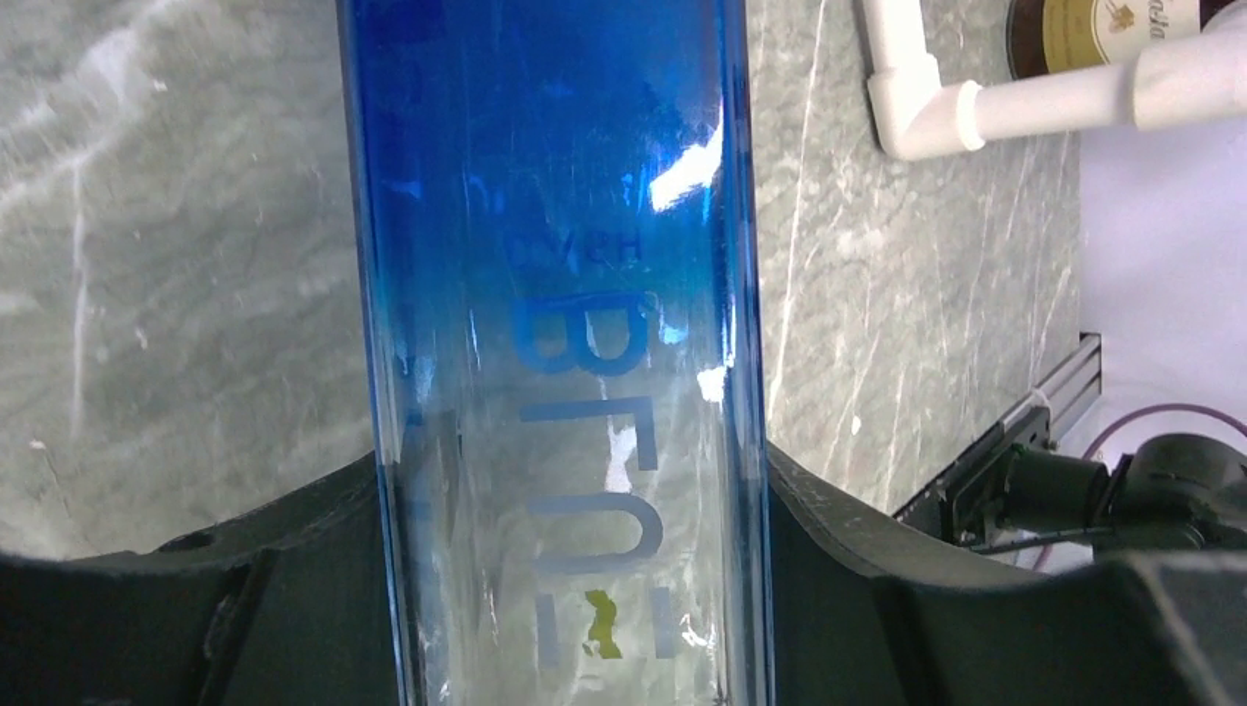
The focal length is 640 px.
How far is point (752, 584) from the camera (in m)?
0.100
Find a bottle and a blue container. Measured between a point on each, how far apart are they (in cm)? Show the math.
Bottle: pixel (1071, 36), depth ~ 42.3 cm
Blue container: pixel (547, 113), depth ~ 8.9 cm
Difference in the image plane ~ 36.3 cm
Depth difference = 42.3 - 8.9 = 33.4 cm
Straight-line distance = sqrt(difference in the image plane**2 + depth difference**2) = sqrt(36.3**2 + 33.4**2) = 49.3 cm
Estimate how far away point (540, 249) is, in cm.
9.0
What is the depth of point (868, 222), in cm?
34.8
